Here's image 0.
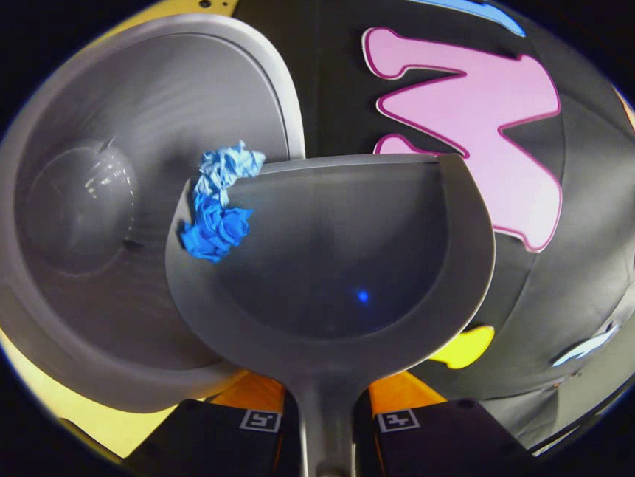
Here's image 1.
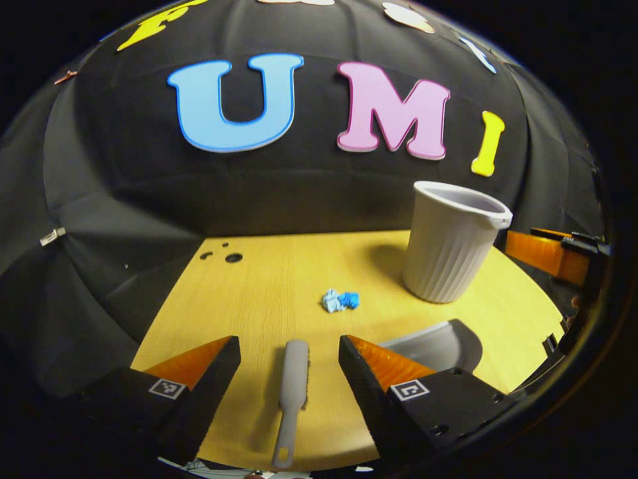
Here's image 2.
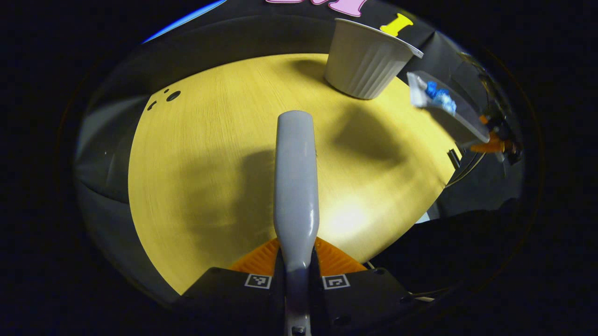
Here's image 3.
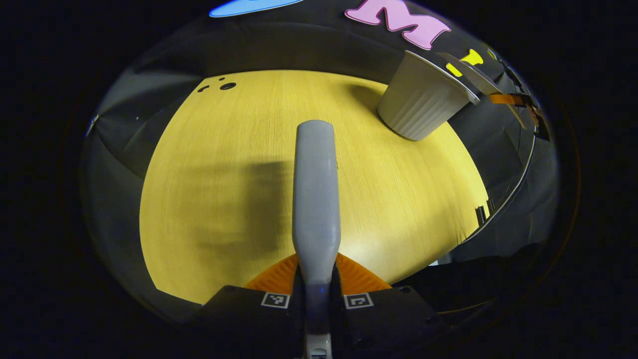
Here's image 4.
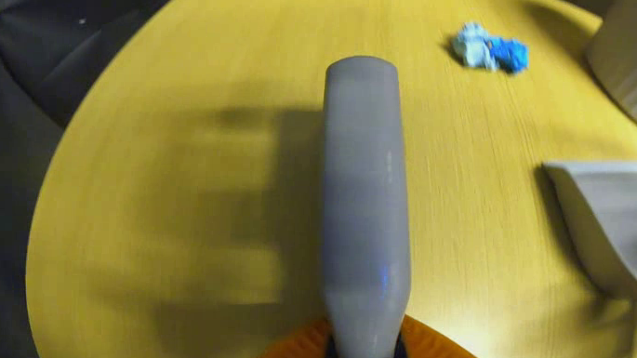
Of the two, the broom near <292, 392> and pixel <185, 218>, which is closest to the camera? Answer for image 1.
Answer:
broom near <292, 392>
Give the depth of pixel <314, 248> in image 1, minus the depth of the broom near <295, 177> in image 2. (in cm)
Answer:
53.6
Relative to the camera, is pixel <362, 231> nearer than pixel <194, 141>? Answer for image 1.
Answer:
nope
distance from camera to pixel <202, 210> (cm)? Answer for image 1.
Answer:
53.7
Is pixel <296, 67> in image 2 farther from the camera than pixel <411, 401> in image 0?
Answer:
yep
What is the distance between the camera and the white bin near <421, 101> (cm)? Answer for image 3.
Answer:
24.6
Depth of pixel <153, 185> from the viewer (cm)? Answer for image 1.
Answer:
43.7
